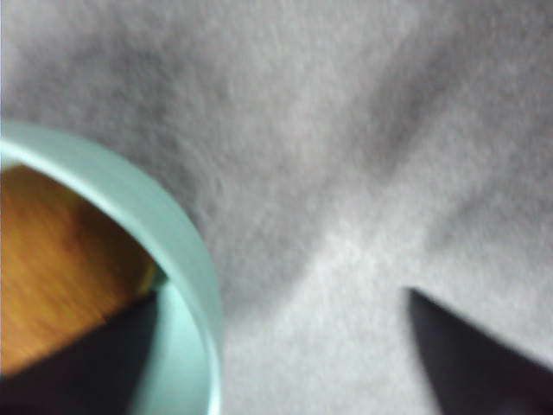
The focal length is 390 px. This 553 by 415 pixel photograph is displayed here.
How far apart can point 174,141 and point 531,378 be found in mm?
114

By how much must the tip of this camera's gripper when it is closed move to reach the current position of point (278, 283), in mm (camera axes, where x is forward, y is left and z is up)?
(25, 3, 0)

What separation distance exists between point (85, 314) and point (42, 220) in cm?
2.6

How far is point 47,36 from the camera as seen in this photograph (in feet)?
0.40

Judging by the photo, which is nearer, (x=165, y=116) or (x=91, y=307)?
(x=91, y=307)

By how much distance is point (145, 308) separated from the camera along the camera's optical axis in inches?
4.28

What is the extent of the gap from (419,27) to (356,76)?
2.1 centimetres

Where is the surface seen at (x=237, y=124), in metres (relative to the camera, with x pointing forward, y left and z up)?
(0.127, 0.015, 0.027)

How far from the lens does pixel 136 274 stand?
0.361 feet

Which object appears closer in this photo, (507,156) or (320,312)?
(507,156)

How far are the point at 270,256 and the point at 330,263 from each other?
0.87 inches

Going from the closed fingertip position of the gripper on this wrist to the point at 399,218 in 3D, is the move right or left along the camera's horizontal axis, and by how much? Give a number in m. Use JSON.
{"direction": "right", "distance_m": 0.039}

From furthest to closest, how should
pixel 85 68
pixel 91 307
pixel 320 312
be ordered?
pixel 320 312, pixel 85 68, pixel 91 307

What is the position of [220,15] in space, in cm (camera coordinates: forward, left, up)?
(11.5, 1.8, 5.6)

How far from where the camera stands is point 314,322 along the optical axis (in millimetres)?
154

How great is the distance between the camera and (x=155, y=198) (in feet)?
0.32

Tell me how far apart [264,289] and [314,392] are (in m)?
0.06

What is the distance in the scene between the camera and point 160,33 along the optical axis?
11.8cm

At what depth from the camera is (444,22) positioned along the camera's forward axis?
0.11 meters

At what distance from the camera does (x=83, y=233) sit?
0.332 ft

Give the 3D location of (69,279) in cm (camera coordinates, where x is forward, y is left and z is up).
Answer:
(9.9, 5.4, -1.8)

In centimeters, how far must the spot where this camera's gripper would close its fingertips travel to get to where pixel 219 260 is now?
3.6

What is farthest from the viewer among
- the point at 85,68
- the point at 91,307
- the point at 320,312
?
the point at 320,312

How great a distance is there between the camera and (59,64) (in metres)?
0.12

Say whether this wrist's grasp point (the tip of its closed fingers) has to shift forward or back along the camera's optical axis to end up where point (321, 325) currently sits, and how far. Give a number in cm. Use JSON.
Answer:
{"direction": "forward", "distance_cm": 3.1}

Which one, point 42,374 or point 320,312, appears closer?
point 42,374

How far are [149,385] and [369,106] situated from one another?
0.394ft
